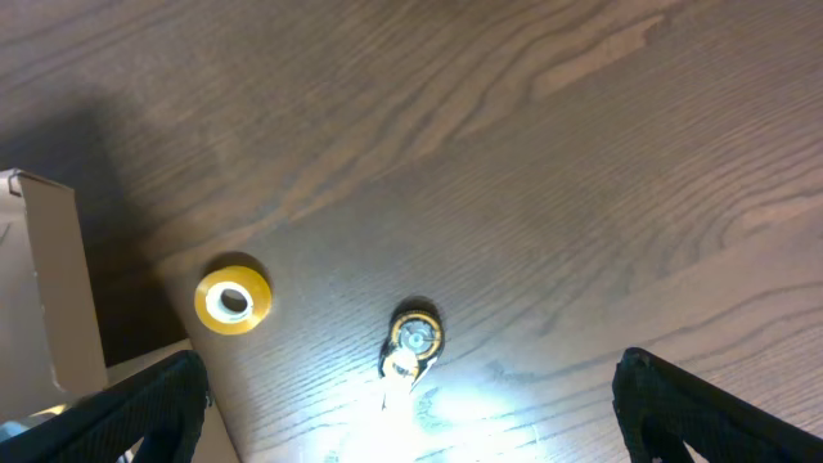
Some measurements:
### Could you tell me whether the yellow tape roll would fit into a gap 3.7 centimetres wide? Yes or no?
no

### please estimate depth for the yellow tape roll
33.5 centimetres

